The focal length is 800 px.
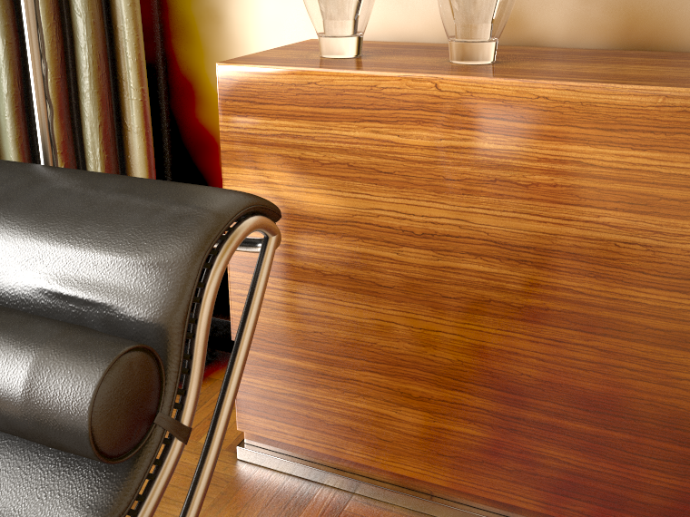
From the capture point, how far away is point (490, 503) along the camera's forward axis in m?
1.63

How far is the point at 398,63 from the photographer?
1456 millimetres

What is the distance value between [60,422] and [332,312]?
80cm

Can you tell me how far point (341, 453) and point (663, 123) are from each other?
0.92 meters

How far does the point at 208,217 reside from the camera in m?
1.00

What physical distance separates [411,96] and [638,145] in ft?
1.24

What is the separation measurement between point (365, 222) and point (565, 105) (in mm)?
423

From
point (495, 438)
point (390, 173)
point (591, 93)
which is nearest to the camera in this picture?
point (591, 93)

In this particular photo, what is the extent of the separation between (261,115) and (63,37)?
0.61 m

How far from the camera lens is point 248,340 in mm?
1084

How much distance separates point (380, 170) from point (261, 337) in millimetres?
474

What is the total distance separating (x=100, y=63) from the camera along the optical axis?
5.92 ft

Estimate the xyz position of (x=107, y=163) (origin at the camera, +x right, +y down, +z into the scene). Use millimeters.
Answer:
(-564, -225, 1879)

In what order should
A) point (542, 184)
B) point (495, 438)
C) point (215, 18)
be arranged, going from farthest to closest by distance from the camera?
point (215, 18)
point (495, 438)
point (542, 184)

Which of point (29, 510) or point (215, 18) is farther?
point (215, 18)

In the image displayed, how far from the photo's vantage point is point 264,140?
1.52 m

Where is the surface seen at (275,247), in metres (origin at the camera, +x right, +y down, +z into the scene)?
(-0.10, -0.02, 1.11)

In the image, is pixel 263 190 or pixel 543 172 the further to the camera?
pixel 263 190

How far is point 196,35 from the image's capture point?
2.01 m

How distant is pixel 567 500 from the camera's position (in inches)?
60.0

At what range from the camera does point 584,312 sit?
4.53 feet

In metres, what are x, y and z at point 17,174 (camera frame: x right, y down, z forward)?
(-0.48, -0.12, 1.16)

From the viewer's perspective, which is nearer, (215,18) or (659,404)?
(659,404)
